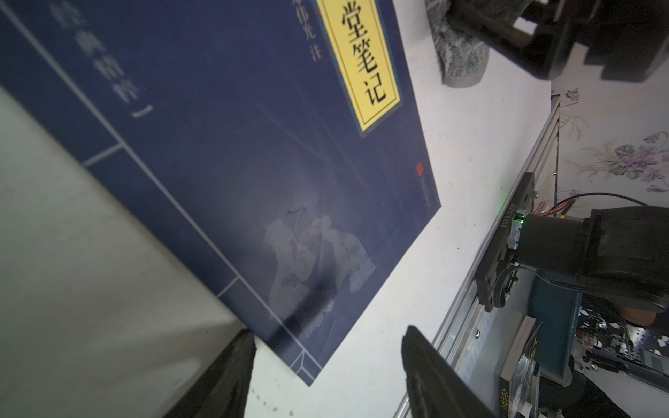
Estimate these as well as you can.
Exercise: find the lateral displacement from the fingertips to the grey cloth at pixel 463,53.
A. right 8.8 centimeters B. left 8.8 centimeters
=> A
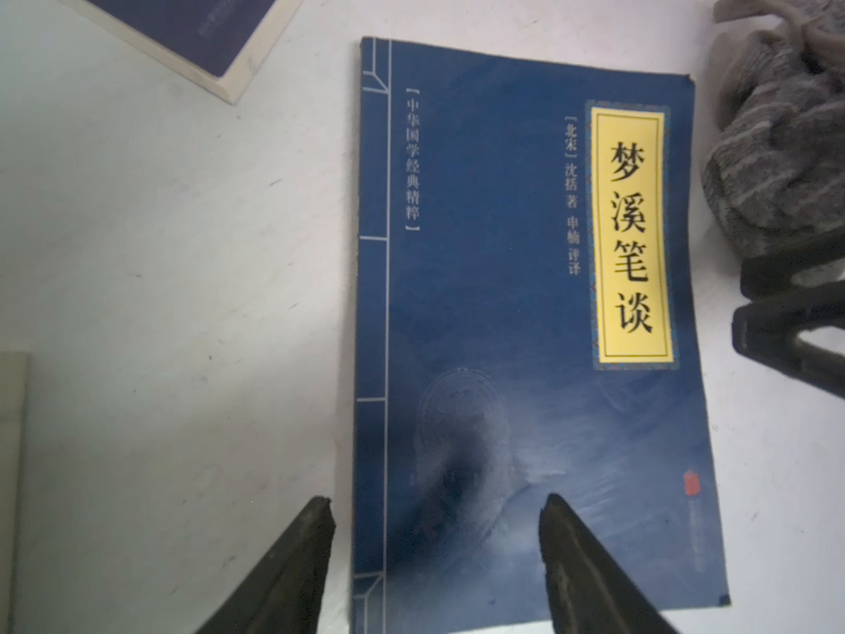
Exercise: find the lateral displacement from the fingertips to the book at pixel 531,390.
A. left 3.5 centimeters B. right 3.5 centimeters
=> B
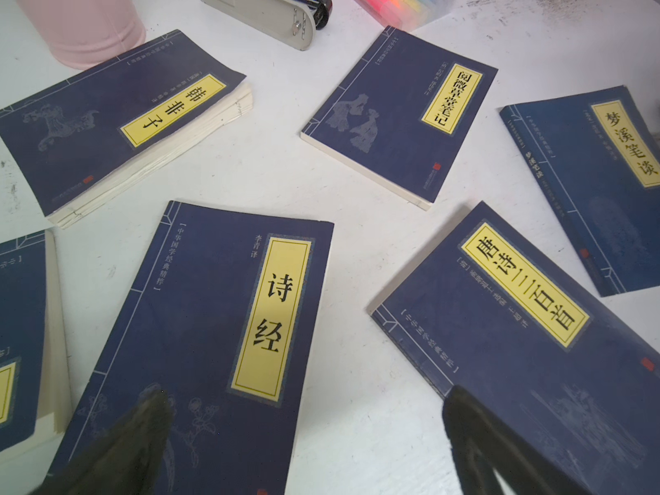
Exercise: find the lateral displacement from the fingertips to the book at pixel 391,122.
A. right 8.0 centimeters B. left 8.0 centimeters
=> A
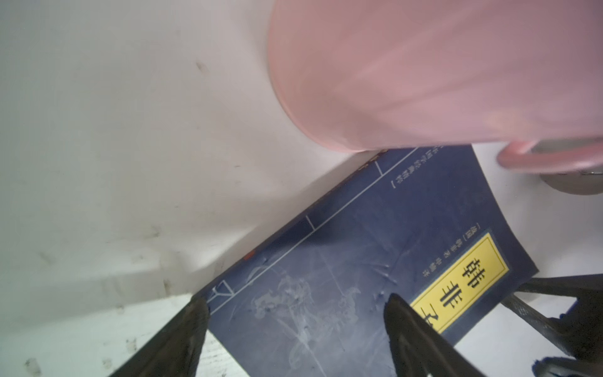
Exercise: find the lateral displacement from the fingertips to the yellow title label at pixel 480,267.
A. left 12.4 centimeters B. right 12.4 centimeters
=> B
